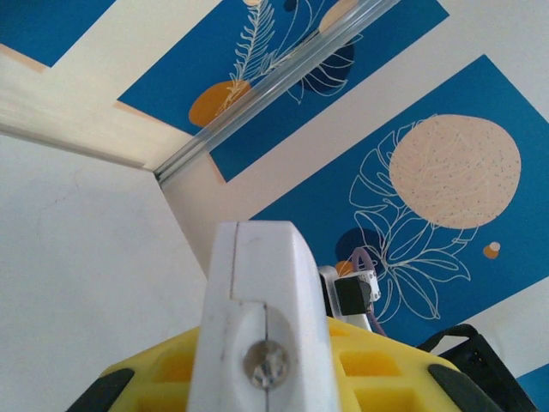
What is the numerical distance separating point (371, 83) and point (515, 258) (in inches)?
18.15

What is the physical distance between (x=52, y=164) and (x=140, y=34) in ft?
0.856

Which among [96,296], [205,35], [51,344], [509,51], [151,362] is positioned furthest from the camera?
[509,51]

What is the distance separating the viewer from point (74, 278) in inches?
18.55

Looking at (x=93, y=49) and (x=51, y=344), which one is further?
(x=93, y=49)

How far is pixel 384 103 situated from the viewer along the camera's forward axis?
741 millimetres

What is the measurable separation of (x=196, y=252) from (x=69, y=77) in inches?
18.83

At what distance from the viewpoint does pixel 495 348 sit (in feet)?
2.067

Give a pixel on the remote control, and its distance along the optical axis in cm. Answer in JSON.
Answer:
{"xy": [257, 301], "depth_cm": 5.0}

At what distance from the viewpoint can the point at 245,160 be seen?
843mm

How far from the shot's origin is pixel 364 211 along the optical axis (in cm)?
73.6

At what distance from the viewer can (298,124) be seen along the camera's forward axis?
806 millimetres

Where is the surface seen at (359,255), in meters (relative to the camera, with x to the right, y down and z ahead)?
(0.183, 0.107, 0.726)

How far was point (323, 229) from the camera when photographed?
76.2cm

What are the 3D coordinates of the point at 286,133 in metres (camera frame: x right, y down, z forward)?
(0.027, -0.173, 0.814)

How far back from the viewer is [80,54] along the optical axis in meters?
0.504

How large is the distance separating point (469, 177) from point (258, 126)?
483 millimetres

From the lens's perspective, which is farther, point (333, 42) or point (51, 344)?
point (333, 42)
